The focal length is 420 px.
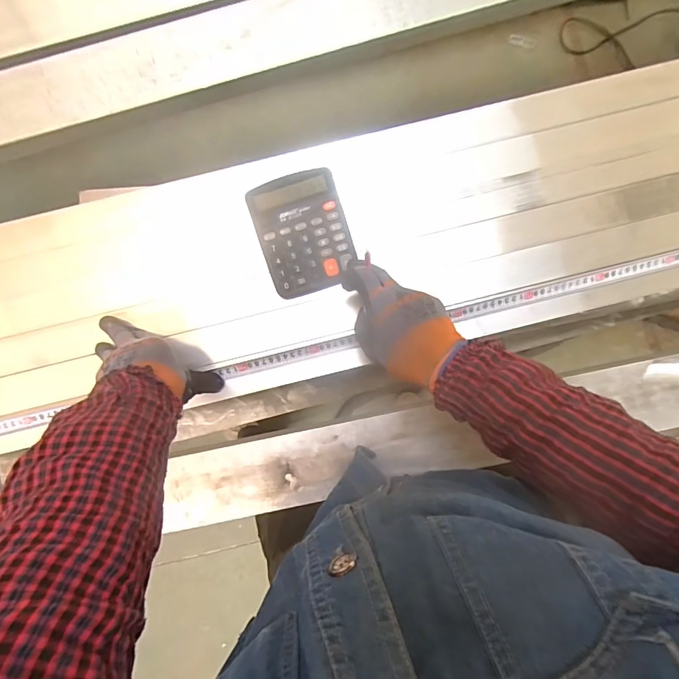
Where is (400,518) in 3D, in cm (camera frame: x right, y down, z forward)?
(3.7, 10.9, 25.9)

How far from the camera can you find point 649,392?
0.58 metres

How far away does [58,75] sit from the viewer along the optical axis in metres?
0.58

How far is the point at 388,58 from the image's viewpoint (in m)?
1.34

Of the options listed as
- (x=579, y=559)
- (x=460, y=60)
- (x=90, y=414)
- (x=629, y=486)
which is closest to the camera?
(x=579, y=559)

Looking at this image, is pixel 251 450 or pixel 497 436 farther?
pixel 251 450

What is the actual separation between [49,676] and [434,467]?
46.4 centimetres

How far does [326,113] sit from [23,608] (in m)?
1.49

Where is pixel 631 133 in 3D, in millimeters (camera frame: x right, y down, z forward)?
(407, -287, 591)

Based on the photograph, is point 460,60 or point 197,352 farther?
point 460,60

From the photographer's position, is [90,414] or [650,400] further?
[650,400]

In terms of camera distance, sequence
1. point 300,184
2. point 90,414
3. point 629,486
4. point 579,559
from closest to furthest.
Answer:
point 579,559 → point 629,486 → point 90,414 → point 300,184

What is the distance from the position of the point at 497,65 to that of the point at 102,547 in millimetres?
1664

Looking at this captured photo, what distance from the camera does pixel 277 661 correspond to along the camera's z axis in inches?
9.10

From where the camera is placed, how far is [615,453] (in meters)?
0.34

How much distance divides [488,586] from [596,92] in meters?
0.65

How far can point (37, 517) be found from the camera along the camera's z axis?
287mm

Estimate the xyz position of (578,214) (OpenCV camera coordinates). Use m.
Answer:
(0.327, -0.171, 0.580)

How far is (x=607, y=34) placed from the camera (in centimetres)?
133.8

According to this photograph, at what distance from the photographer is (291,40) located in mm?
574

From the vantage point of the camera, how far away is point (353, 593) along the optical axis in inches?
8.71

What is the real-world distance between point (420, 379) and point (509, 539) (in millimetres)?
240

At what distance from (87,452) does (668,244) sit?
2.342ft
